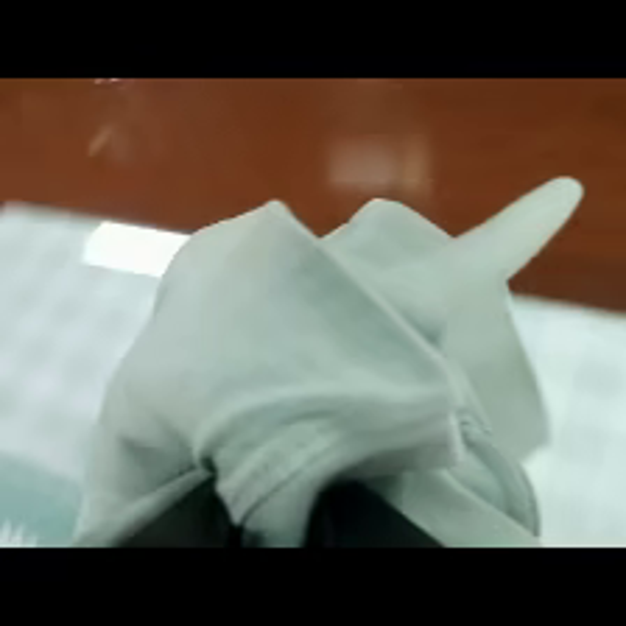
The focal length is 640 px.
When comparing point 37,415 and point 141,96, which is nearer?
point 37,415

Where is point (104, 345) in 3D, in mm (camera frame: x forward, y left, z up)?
(811, 212, 3)

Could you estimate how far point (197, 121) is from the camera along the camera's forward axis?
1.001 m

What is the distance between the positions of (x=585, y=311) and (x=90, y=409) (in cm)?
55.8

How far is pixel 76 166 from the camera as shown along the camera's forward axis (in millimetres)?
1019

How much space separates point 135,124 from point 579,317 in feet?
2.413

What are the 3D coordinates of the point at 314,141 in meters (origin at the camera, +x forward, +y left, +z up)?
(0.909, -0.060, 0.294)

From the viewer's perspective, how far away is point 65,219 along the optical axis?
3.142ft

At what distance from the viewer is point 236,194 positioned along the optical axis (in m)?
0.894

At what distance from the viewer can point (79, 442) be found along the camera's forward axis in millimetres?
739

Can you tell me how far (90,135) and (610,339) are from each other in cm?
83.0

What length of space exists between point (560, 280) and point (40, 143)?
2.757ft

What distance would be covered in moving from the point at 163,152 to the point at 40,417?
452 mm

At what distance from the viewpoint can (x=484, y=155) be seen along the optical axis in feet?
2.671

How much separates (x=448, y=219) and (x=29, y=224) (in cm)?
61.3

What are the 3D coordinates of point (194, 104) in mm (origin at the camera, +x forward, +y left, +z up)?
(1024, 124, 389)

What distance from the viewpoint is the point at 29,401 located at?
2.597 feet

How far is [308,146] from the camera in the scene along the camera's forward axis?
90.7cm

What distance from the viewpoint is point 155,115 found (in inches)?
40.74
